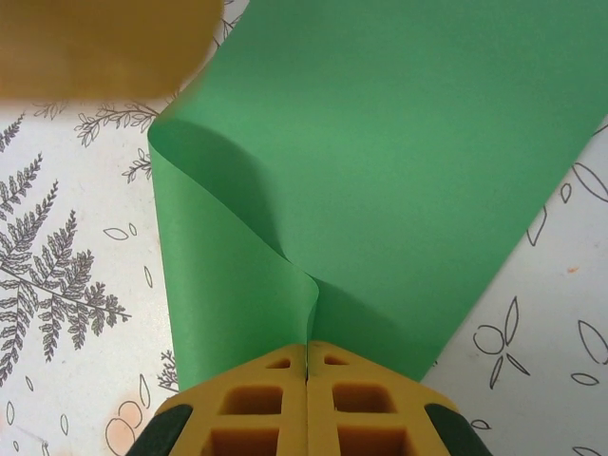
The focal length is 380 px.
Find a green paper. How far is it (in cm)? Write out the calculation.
Position in the image: (366, 147)
Edges: (156, 193), (549, 193)
Apparent size = 549 − 156 = 393 px
True size ≈ 10.3 cm
Distance = focal length × true size / apparent size = 380 × 10.3 / 393 = 10.0 cm
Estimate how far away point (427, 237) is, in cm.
9.2
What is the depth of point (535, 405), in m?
0.08
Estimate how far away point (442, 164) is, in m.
0.09
